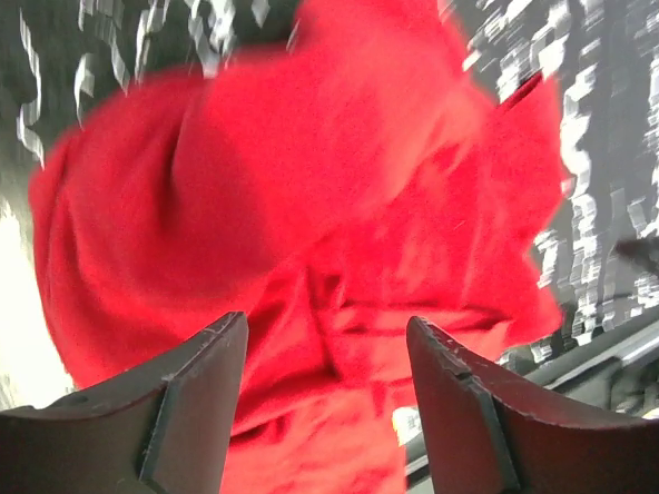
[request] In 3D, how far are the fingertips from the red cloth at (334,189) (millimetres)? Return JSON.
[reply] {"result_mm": 63}
